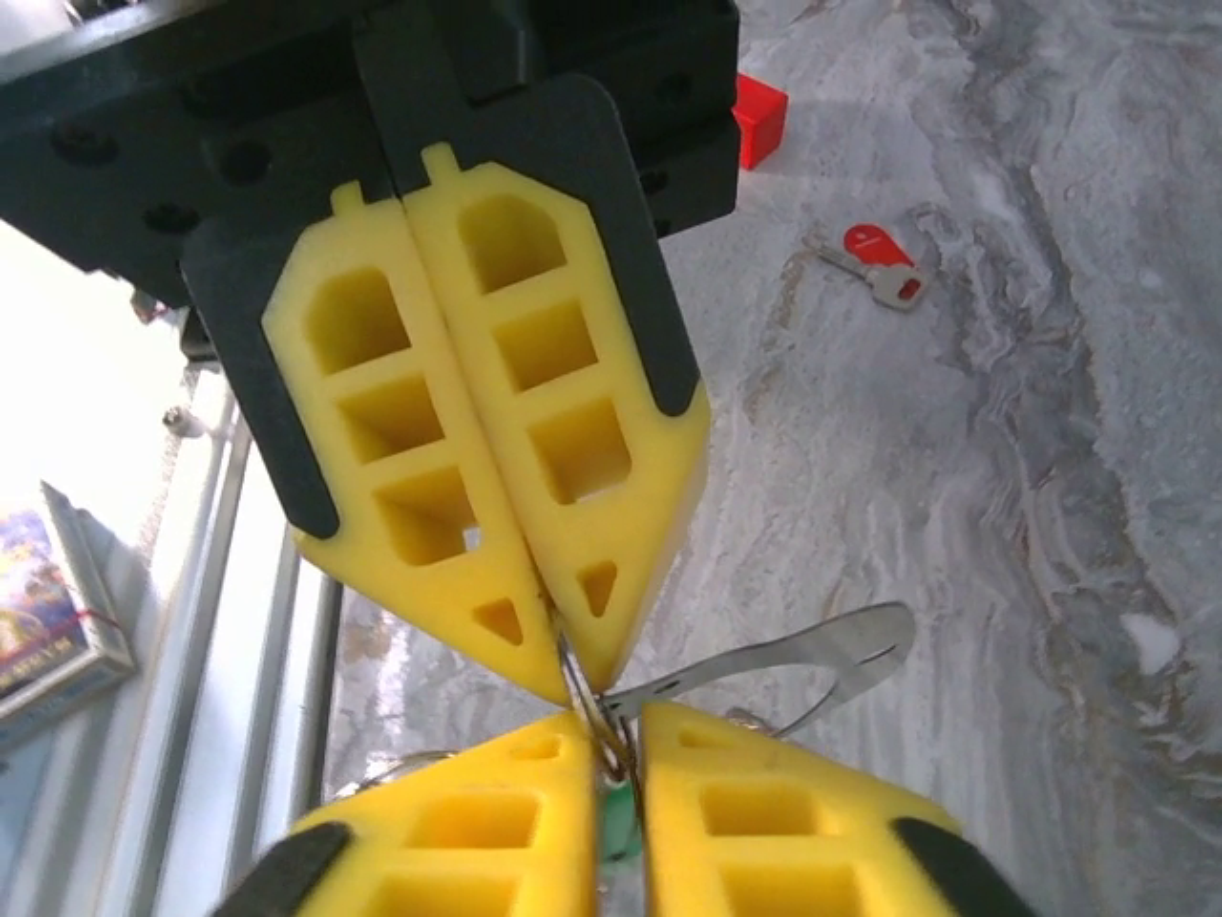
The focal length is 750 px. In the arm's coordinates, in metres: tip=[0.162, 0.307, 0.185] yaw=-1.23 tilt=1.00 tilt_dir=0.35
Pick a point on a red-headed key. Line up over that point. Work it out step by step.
Red-headed key: pixel (877, 253)
Where the gripper would land: (627, 852)
Error right in the image ≈ 0.124 m
Error up in the image ≈ 0.251 m
Image right, in the arm's axes = (cos(yaw), sin(yaw)) = (cos(-1.23), sin(-1.23)) = (0.334, -0.942)
Image up, in the arm's axes = (-sin(yaw), cos(yaw)) = (0.942, 0.334)
Move = error right · image right + error up · image up = 0.124 · (0.334, -0.942) + 0.251 · (0.942, 0.334) = (0.278, -0.033) m
Target = tip + move = (0.162, 0.307) + (0.278, -0.033) = (0.440, 0.274) m
Length of the move = √(0.278² + (-0.033)²) = 0.280 m
Lined up before moving (within 0.02 m)? 0.280 ≥ 0.02, so no
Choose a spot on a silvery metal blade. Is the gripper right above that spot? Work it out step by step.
Silvery metal blade: pixel (812, 656)
Where the gripper would land: (627, 852)
Error right in the image ≈ 0.066 m
Error up in the image ≈ 0.061 m
Image right, in the arm's axes = (cos(yaw), sin(yaw)) = (cos(-1.23), sin(-1.23)) = (0.334, -0.942)
Image up, in the arm's axes = (-sin(yaw), cos(yaw)) = (0.942, 0.334)
Move = error right · image right + error up · image up = 0.066 · (0.334, -0.942) + 0.061 · (0.942, 0.334) = (0.080, -0.042) m
Target = tip + move = (0.162, 0.307) + (0.080, -0.042) = (0.242, 0.265) m
Length of the move = √(0.080² + (-0.042)²) = 0.090 m
Lined up (within 0.02 m)? 0.090 ≥ 0.02, so no
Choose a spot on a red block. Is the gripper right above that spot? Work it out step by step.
Red block: pixel (760, 119)
Where the gripper would land: (627, 852)
Error right in the image ≈ 0.072 m
Error up in the image ≈ 0.318 m
Image right, in the arm's axes = (cos(yaw), sin(yaw)) = (cos(-1.23), sin(-1.23)) = (0.334, -0.942)
Image up, in the arm's axes = (-sin(yaw), cos(yaw)) = (0.942, 0.334)
Move = error right · image right + error up · image up = 0.072 · (0.334, -0.942) + 0.318 · (0.942, 0.334) = (0.324, 0.038) m
Target = tip + move = (0.162, 0.307) + (0.324, 0.038) = (0.486, 0.345) m
Length of the move = √(0.324² + 0.038²) = 0.326 m
Lined up (within 0.02 m)? 0.326 ≥ 0.02, so no
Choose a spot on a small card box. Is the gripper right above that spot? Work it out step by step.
Small card box: pixel (52, 602)
Where the gripper would land: (627, 852)
Error right in the image ≈ -0.203 m
Error up in the image ≈ 0.079 m
Image right, in the arm's axes = (cos(yaw), sin(yaw)) = (cos(-1.23), sin(-1.23)) = (0.334, -0.942)
Image up, in the arm's axes = (-sin(yaw), cos(yaw)) = (0.942, 0.334)
Move = error right · image right + error up · image up = -0.203 · (0.334, -0.942) + 0.079 · (0.942, 0.334) = (0.007, 0.218) m
Target = tip + move = (0.162, 0.307) + (0.007, 0.218) = (0.169, 0.525) m
Length of the move = √(0.007² + 0.218²) = 0.218 m
Lined up (within 0.02 m)? 0.218 ≥ 0.02, so no
